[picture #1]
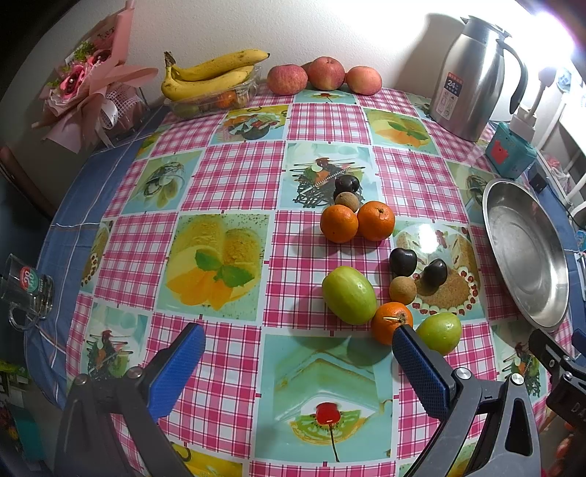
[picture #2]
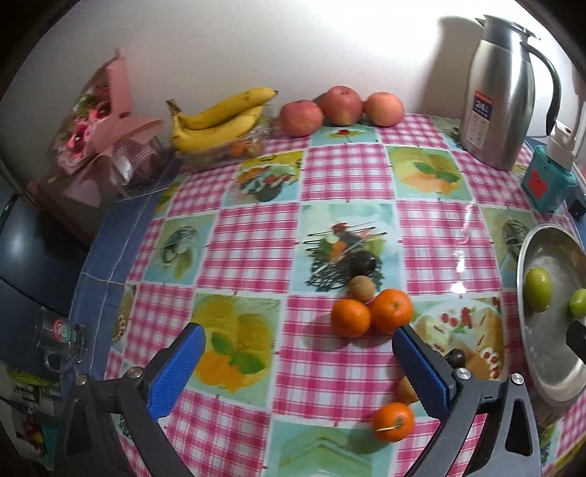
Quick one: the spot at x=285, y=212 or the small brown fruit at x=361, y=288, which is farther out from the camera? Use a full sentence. When the small brown fruit at x=361, y=288 and the spot at x=285, y=212 are compared by camera distance, the farther is the spot at x=285, y=212.
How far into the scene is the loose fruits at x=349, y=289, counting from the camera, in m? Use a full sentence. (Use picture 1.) The picture puts the loose fruits at x=349, y=289 at a depth of 0.168 m.
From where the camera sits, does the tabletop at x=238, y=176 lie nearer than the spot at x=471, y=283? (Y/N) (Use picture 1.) N
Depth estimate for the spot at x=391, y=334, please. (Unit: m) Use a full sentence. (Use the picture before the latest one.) The picture puts the spot at x=391, y=334 at a depth of 0.158 m.
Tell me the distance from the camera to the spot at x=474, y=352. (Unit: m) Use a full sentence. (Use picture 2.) The picture puts the spot at x=474, y=352 at a depth of 0.156 m.
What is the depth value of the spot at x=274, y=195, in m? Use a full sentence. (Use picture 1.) The estimated depth of the spot at x=274, y=195 from the camera is 0.253 m.
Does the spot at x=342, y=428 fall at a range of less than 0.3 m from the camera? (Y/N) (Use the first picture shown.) Y
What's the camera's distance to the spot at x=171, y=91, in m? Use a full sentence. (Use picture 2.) From where the picture was taken, the spot at x=171, y=91 is about 0.350 m away.
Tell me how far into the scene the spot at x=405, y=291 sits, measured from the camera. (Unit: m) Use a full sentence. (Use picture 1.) Relative to the camera, the spot at x=405, y=291 sits at a depth of 0.178 m.
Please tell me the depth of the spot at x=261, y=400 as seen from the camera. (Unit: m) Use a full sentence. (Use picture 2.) The estimated depth of the spot at x=261, y=400 from the camera is 0.186 m.
